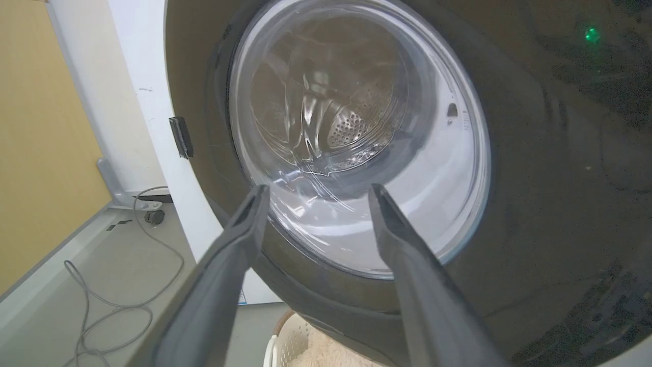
Measure the straight-line distance from the spot at column 71, row 60 to the spot at column 150, row 211. In inches, please. Digits only.
22.7
Measure the straight-line distance from the spot at column 60, row 284 to the spot at column 128, row 300. In inches, please. Digits only.
10.9
Measure the straight-line distance from the spot at column 52, row 216 to the spot at column 92, row 73. In inches, please. Digits only.
19.1
